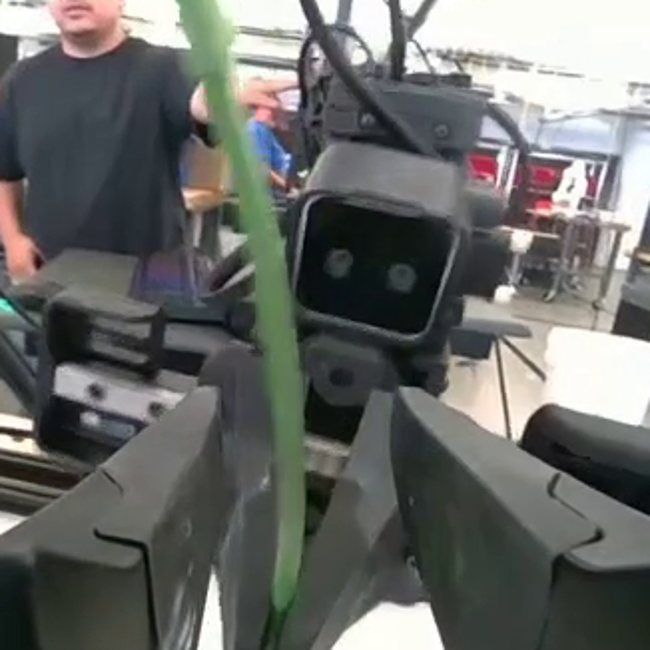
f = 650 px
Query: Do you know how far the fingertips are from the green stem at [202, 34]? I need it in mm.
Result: It measures 62 mm.
